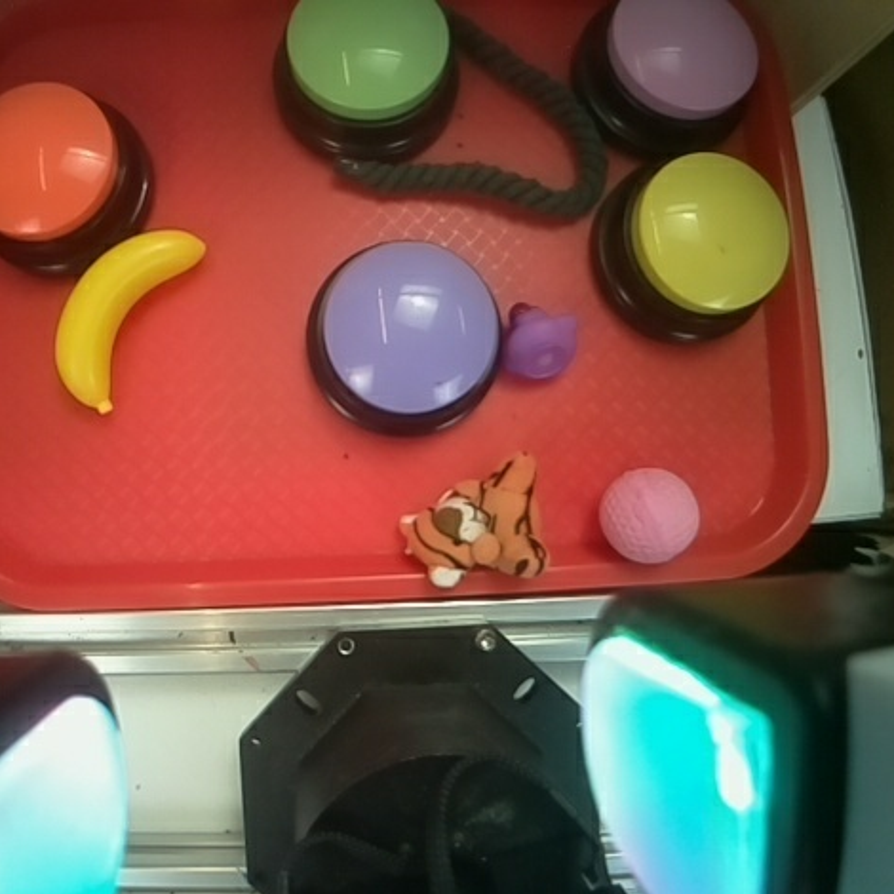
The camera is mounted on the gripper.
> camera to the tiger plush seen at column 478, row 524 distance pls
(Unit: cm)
Close to 28.8 cm.
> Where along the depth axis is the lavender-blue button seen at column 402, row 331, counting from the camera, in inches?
Looks like 11.1 in.
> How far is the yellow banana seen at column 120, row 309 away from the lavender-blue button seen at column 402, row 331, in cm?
It's about 13.9 cm.
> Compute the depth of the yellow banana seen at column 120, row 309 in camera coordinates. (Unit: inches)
The depth is 12.0 in.
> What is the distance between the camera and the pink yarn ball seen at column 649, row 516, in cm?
Somewhere near 28.4 cm.
